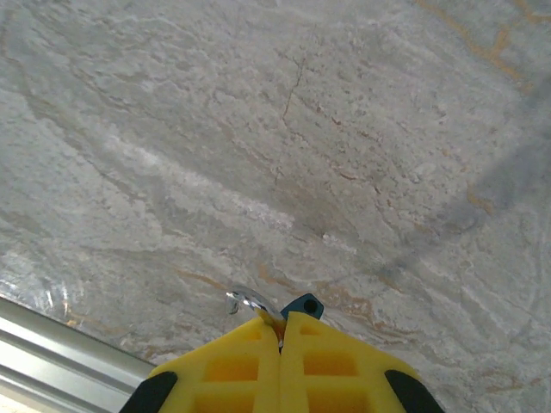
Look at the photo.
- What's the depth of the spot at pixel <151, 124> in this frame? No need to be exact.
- ~13 cm
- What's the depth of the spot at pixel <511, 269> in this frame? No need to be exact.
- ~13 cm
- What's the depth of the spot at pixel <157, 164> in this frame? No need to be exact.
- ~14 cm
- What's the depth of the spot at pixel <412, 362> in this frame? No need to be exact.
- ~15 cm
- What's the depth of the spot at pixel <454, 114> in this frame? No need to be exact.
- ~11 cm
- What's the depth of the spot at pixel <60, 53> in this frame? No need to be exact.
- ~13 cm
